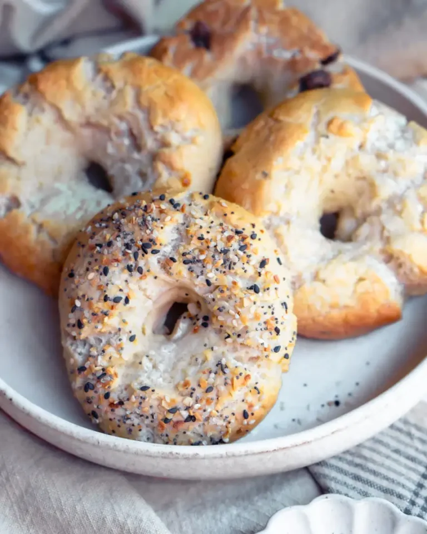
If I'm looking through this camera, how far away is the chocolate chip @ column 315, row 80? 40.5 cm
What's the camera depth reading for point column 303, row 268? 36.9 cm
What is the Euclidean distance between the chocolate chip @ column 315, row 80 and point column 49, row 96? 11.2 cm
